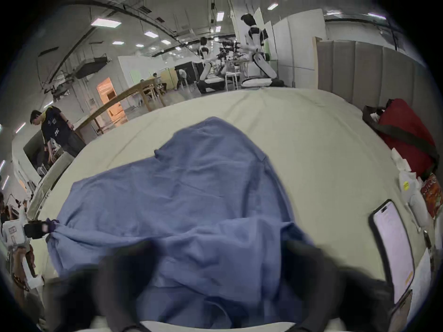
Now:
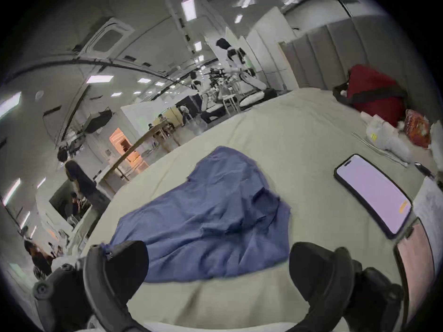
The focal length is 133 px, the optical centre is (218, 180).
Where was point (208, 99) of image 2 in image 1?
[210, 70]
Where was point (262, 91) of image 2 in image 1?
[270, 79]
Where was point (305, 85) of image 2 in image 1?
[327, 88]
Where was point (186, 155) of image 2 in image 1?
[166, 119]
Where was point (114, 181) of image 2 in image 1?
[87, 133]
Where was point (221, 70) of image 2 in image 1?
[235, 44]
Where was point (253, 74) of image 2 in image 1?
[267, 60]
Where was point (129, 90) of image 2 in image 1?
[132, 41]
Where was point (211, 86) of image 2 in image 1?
[218, 57]
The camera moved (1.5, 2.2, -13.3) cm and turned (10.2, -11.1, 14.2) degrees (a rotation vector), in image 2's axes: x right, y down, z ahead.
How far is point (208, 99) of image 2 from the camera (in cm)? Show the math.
In image 1: (210, 70)
Lens distortion: too large to triangulate
Depth ~ 325.2 cm
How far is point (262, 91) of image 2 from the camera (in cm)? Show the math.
In image 1: (270, 79)
Lens distortion: too large to triangulate
Depth ~ 184.9 cm
